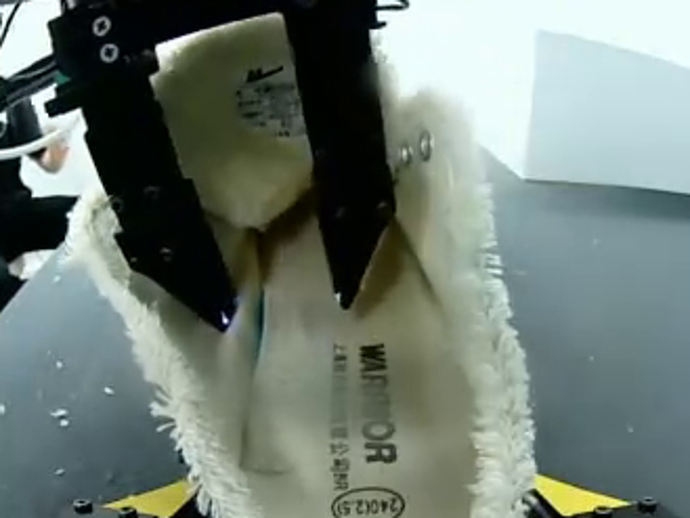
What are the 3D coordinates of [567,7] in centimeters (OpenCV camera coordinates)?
(76.3, -94.2, 126.4)

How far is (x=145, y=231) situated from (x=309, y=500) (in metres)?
0.086

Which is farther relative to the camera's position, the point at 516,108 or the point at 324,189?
the point at 516,108

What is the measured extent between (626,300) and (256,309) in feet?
0.617

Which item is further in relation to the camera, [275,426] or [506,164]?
[506,164]

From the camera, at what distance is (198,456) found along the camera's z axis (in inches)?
3.39

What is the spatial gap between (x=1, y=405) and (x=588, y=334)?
27.6 cm

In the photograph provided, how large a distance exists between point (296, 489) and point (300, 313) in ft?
0.193

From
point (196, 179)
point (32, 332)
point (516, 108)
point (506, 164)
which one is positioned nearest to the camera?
point (196, 179)

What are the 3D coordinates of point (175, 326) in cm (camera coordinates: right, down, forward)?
(-5.0, 1.8, 12.2)

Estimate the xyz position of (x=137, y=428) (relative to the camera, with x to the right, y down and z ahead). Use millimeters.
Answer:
(-78, 60, 142)

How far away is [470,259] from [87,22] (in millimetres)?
107

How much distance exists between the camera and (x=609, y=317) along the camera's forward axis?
0.625 ft

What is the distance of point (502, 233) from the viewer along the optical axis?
276 mm

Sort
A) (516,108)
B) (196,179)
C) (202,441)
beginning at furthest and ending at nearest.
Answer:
(516,108), (196,179), (202,441)

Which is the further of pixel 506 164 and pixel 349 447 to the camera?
pixel 506 164

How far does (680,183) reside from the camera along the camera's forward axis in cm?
37.7

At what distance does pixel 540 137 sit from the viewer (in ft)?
1.184

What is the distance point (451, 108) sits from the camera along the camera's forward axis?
0.110 meters

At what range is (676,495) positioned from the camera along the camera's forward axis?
0.327ft

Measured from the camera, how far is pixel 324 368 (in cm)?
12.9

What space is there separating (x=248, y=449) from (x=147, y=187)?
7.7 cm

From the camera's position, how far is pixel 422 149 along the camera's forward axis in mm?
115
